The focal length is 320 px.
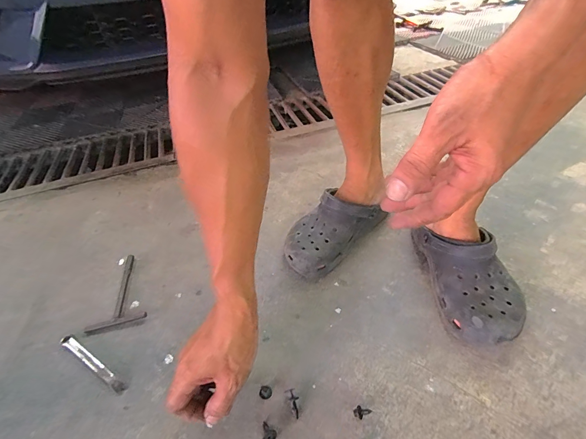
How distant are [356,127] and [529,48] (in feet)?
0.986

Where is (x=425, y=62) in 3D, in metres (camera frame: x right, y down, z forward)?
(0.590, -0.699, 1.406)

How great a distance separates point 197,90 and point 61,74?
0.988 m

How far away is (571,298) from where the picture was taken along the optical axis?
47.5cm

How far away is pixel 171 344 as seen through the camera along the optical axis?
47.4cm

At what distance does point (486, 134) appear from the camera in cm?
21.6

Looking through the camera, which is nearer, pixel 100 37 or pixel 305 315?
pixel 305 315

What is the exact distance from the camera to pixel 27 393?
44.2 cm

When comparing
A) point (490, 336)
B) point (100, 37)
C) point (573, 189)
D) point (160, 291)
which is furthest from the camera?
point (100, 37)

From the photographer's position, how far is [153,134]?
1.101m

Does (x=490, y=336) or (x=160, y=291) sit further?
(x=160, y=291)

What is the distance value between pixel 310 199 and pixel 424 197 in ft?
1.450

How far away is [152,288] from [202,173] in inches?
14.48

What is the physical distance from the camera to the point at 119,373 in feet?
1.463

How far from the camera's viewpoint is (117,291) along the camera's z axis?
554 mm

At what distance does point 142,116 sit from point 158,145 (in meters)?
0.211

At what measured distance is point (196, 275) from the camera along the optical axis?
57.2cm

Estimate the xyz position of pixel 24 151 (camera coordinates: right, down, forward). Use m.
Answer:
(-0.906, -0.230, 1.077)

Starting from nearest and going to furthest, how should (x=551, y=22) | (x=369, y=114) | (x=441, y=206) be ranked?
(x=551, y=22), (x=441, y=206), (x=369, y=114)

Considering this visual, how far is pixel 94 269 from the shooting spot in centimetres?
60.4

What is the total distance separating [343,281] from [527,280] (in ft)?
0.949

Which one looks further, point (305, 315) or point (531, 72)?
point (305, 315)

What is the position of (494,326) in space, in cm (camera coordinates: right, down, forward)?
(26.1, 13.8, 41.0)
